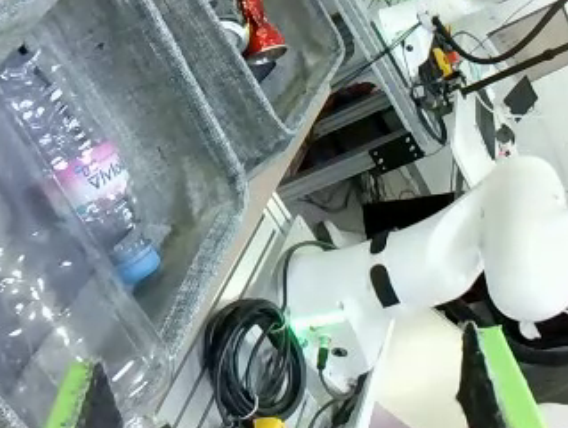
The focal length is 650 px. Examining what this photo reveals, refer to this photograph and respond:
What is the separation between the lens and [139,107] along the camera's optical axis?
0.474 m

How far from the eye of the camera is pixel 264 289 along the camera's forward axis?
33.62 inches

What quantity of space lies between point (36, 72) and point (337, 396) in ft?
2.096

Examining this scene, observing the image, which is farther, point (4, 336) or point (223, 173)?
point (223, 173)

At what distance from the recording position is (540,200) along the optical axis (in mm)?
716

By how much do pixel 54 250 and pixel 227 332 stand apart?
0.365 m

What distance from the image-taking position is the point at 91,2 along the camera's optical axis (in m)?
0.429

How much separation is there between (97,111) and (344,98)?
2031 millimetres

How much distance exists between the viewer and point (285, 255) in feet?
3.027

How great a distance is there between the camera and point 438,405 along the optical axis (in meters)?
1.005

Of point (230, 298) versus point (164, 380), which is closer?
point (164, 380)

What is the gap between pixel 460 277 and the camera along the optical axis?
2.547 ft

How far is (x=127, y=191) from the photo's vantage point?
483mm

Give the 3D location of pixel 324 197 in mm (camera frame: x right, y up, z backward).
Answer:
(175, 72, -2751)

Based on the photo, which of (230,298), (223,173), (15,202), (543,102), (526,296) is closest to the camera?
(15,202)

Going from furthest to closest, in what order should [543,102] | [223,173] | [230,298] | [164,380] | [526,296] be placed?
[543,102] → [230,298] → [526,296] → [223,173] → [164,380]

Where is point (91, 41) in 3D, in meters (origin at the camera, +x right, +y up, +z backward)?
(-0.141, 0.126, -0.448)

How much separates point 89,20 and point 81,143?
3.58 inches

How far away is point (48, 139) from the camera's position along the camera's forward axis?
0.435 m

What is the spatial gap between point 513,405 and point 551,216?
632mm

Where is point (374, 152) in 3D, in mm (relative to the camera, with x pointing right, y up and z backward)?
(274, 183, -1922)

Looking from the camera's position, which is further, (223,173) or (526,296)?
(526,296)

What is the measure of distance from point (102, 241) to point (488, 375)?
371 mm
